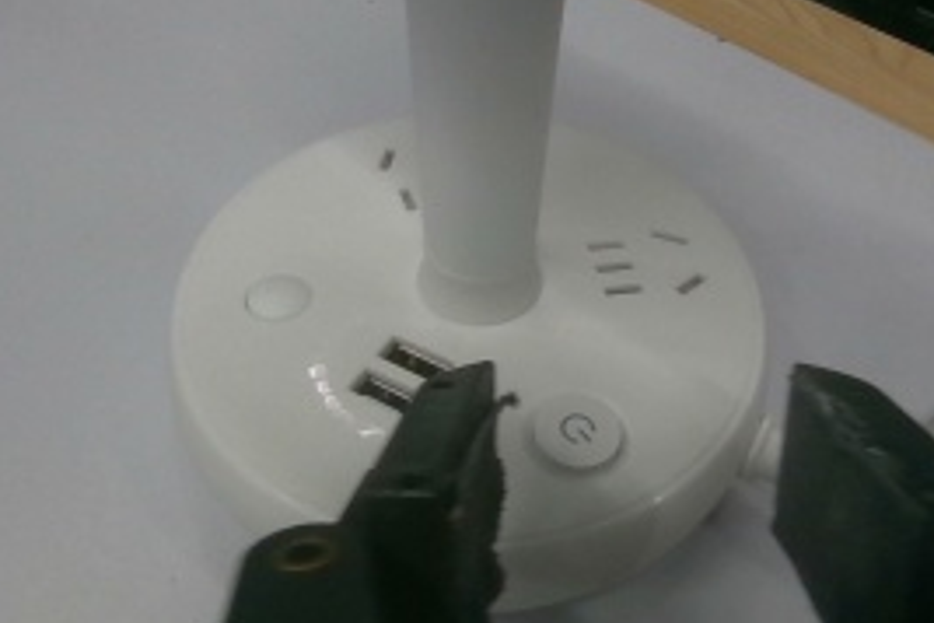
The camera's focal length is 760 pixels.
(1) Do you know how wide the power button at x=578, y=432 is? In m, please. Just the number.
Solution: 0.016
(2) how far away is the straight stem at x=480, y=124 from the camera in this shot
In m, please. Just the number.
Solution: 0.113
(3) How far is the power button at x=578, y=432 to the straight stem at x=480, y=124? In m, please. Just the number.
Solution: 0.053
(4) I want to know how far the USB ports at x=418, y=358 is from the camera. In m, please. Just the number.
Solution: 0.138
